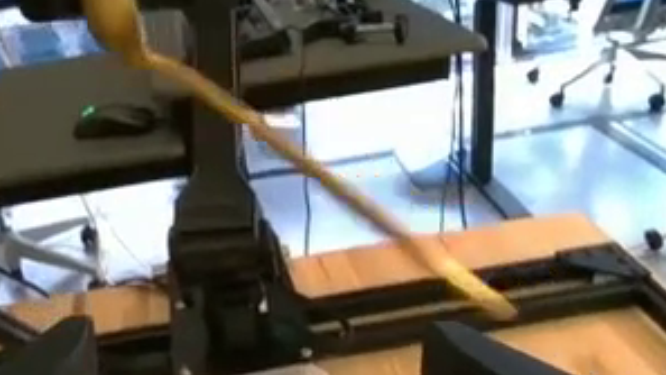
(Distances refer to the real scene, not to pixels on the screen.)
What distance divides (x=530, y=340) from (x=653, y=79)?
3265 millimetres

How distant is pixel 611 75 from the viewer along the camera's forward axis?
143.57 inches

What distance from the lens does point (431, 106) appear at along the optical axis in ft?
11.673

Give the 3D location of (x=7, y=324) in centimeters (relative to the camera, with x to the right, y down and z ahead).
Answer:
(-27.7, 11.6, 57.9)

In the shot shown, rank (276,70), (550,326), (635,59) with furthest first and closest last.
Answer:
(635,59)
(276,70)
(550,326)

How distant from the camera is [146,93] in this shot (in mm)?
1165

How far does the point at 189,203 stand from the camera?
59.2 cm

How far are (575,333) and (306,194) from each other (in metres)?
2.087

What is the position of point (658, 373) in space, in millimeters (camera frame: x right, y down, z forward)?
(257, 151, 628)

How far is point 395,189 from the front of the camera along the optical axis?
2.851m

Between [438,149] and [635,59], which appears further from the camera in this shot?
[635,59]

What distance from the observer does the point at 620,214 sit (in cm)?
261.4

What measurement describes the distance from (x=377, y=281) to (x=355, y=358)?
4.55 inches

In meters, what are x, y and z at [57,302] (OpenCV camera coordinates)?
(-0.301, 0.125, 0.753)

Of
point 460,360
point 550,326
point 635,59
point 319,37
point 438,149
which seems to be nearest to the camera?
point 460,360

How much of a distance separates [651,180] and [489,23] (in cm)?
82.5

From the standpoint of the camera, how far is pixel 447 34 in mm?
1089

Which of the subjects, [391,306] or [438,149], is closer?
[391,306]

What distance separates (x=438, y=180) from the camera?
2.890m

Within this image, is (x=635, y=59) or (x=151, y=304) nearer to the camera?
(x=151, y=304)

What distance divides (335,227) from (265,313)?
1.947 m

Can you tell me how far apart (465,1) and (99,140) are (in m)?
1.876

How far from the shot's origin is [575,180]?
2857 millimetres
